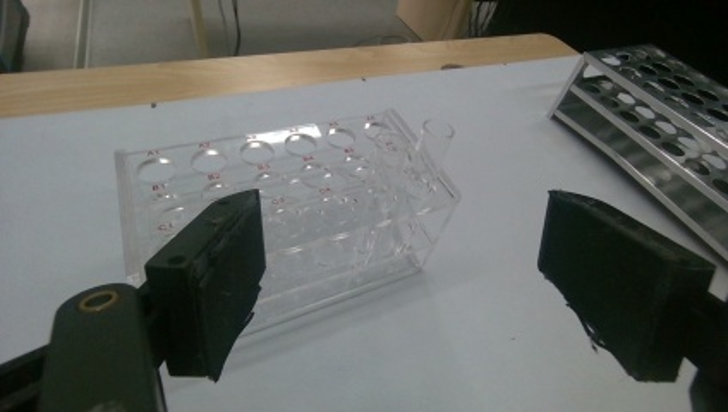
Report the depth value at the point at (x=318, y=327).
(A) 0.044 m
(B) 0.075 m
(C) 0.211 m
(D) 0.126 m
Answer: (C) 0.211 m
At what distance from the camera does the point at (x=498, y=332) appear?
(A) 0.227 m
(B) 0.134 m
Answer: (A) 0.227 m
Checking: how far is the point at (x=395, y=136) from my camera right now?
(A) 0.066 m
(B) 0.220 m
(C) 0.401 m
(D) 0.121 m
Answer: (B) 0.220 m
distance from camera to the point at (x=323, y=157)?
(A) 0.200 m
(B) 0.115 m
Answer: (A) 0.200 m
